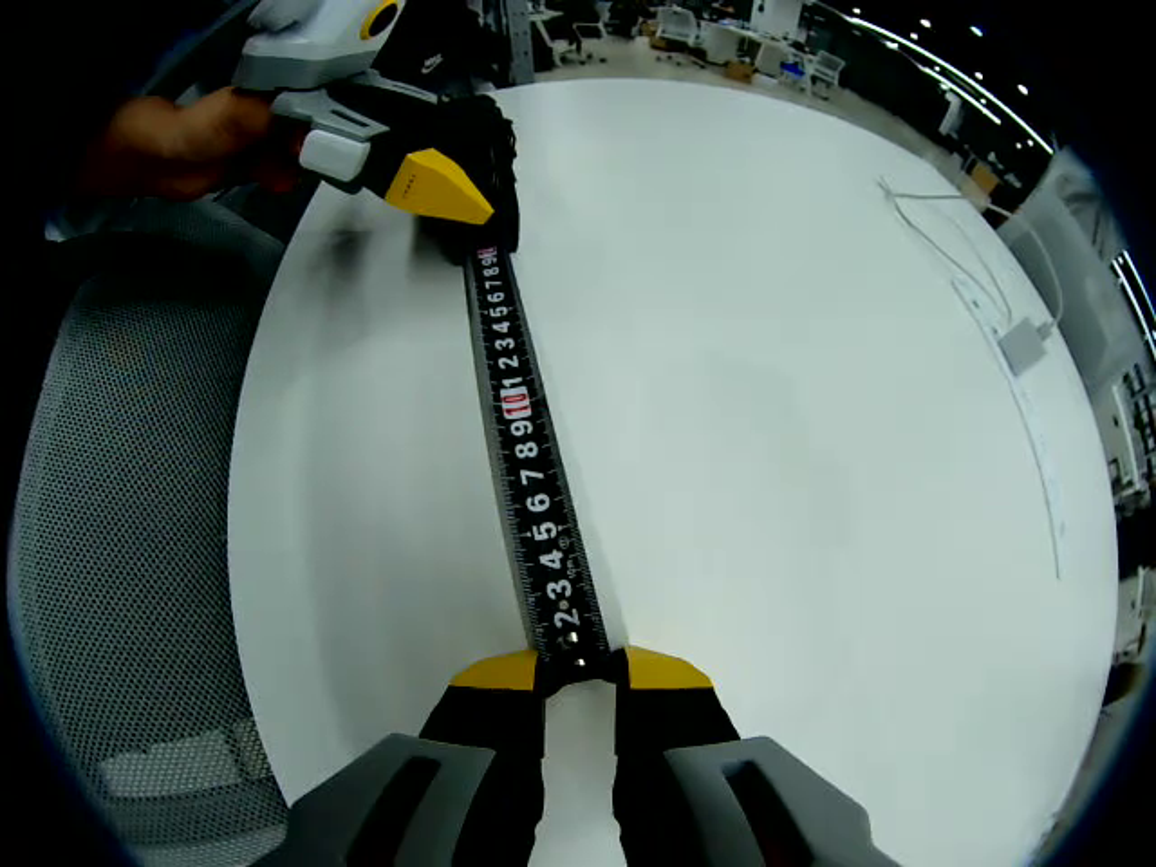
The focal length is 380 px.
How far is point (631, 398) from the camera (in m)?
0.156
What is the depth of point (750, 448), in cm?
14.9
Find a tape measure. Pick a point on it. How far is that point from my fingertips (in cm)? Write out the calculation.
Where the fingertips would meet: pixel (593, 635), depth ~ 12.5 cm
Tape measure: pixel (539, 522), depth ~ 11.9 cm
Forward = object depth - fingertip depth = 11.9 - 12.5 = -0.6 cm
Right of the fingertips ~ -1.8 cm
Down from the fingertips ~ -4.2 cm
Total distance = sqrt(forward**2 + right**2 + down**2) = sqrt((-0.6)**2 + (-1.8)**2 + (-4.2)**2) = 4.6 cm
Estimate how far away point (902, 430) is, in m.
0.152
